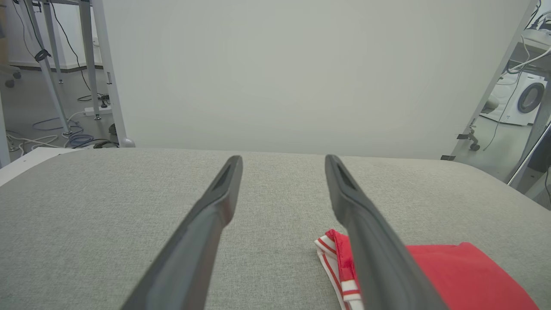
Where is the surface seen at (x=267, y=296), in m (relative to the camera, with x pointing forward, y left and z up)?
(0.209, 0.008, -0.150)

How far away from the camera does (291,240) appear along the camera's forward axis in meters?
0.268

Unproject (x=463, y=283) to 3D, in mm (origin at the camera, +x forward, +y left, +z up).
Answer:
(216, -204, -147)

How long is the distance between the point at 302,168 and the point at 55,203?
1.303 ft

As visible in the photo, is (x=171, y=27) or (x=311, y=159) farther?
(x=171, y=27)

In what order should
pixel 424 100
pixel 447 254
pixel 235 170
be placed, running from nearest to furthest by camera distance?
pixel 235 170 → pixel 447 254 → pixel 424 100

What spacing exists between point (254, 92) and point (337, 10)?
31.8 cm

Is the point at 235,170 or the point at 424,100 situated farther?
the point at 424,100

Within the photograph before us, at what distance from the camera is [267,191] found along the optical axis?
1.144ft

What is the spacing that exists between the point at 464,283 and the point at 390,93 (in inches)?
23.25

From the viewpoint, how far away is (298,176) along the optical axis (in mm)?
400

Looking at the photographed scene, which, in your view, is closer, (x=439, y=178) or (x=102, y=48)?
(x=439, y=178)

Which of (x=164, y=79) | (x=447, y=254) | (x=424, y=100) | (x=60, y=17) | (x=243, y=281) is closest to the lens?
(x=243, y=281)

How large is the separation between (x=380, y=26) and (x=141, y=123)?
784mm

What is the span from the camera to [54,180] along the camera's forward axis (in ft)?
1.060

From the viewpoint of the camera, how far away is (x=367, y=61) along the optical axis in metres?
0.627

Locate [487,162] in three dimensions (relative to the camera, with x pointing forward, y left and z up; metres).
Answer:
(1.711, -1.796, -0.126)

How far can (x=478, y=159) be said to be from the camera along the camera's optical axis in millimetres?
1721

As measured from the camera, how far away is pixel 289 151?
760 mm

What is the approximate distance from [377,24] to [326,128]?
332 millimetres

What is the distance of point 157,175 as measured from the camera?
35.5 centimetres

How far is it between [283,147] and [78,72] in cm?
287.3

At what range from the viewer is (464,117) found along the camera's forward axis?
738mm
